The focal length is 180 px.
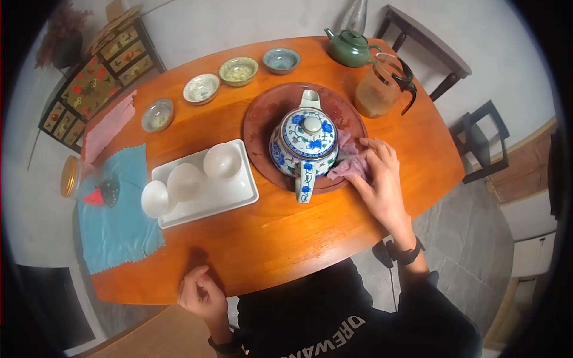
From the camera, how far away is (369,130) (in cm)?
38.0

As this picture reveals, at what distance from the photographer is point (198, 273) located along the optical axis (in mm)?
235

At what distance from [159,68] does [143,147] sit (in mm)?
863

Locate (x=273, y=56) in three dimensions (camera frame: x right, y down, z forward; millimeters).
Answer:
(-22, -293, 392)

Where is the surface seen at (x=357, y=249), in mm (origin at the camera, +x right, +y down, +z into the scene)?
(143, 144, 306)

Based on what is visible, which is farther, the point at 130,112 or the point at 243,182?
the point at 130,112

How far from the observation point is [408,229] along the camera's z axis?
0.820 feet

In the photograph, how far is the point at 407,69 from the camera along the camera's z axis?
0.26 metres

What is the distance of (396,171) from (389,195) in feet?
0.16

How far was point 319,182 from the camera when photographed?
1.037 ft

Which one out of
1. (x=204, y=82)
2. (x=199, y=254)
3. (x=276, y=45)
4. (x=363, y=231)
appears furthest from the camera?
(x=276, y=45)

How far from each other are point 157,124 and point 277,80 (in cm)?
30.1

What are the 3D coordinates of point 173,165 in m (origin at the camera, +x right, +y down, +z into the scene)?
(-0.197, -0.015, 0.293)

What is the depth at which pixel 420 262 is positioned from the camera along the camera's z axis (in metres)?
0.24

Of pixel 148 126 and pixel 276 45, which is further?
pixel 276 45

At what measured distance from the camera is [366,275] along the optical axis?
3.124 feet

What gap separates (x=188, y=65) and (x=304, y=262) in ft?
2.00

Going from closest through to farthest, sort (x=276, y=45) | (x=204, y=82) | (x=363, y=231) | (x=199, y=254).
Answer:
(x=199, y=254) < (x=363, y=231) < (x=204, y=82) < (x=276, y=45)

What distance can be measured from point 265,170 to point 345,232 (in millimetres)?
185

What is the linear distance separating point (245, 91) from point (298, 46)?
0.751ft

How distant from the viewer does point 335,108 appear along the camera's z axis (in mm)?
368

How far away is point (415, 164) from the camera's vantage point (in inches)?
13.81
